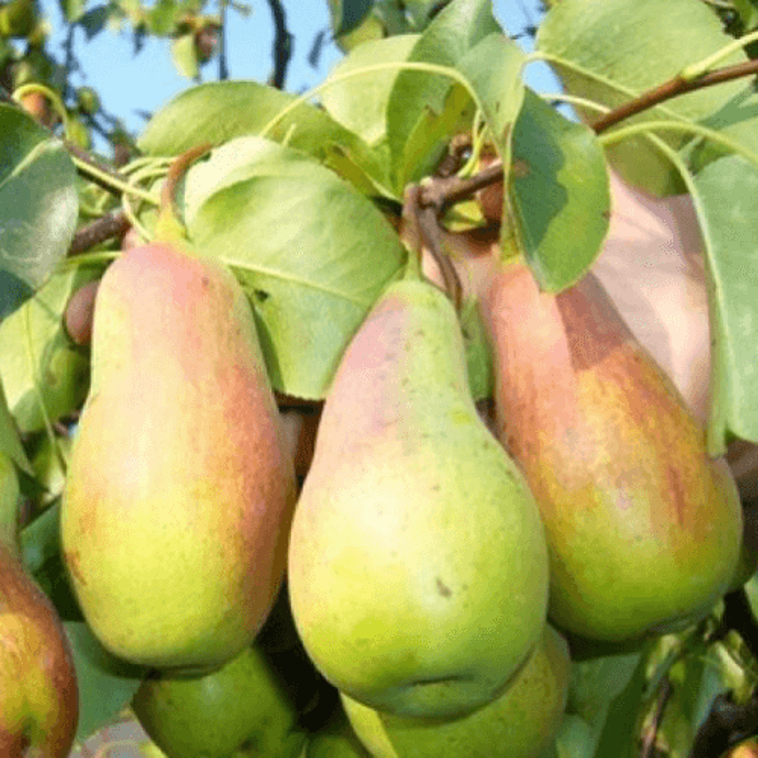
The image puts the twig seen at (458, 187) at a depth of 655 mm.
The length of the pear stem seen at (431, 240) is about 37 mm.
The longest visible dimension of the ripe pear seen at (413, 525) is 104 mm.
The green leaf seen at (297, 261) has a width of 43 mm.
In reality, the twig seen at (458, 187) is 7 mm wide.
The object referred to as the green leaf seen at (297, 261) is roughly 70 mm long.
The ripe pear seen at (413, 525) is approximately 59 mm in width.
